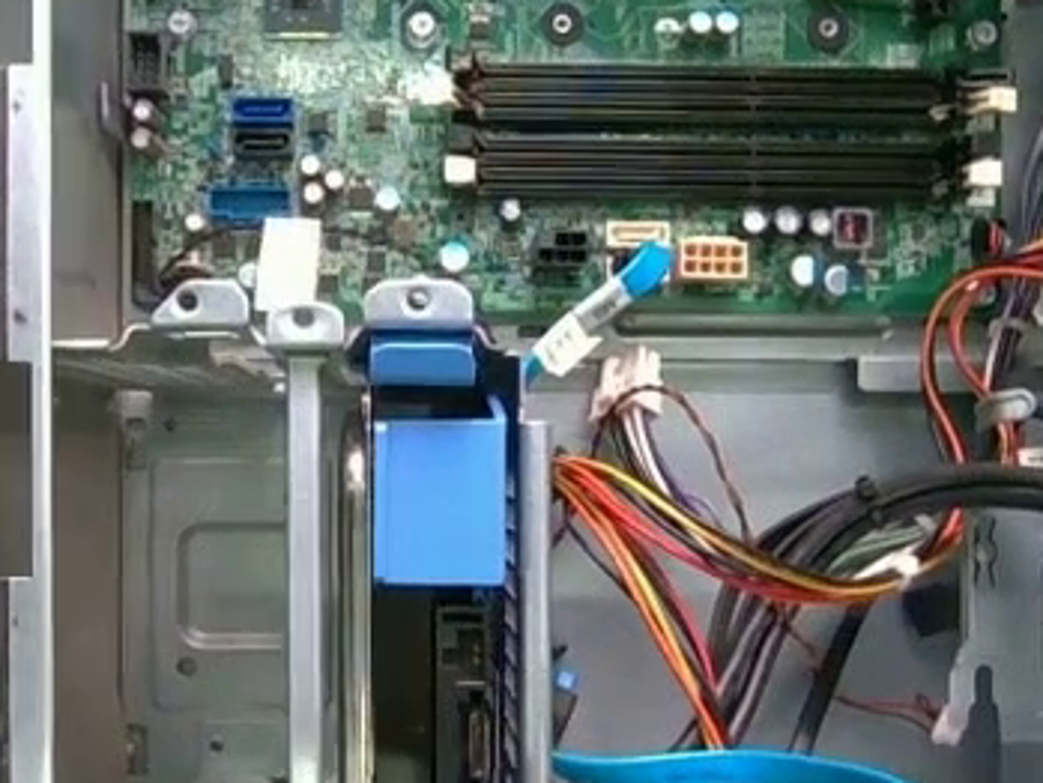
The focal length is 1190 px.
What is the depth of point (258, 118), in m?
0.32
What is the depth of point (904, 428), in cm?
34.2
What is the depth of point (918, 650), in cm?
34.6
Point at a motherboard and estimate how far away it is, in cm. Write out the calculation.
Position in the image: (473, 13)
Opposite edges: (130, 19), (999, 19)
Apparent size = 999 - 130 = 869 px
True size ≈ 24.2 cm
Depth = focal length · true size / apparent size = 1190 · 24.2 / 869 = 33.1 cm
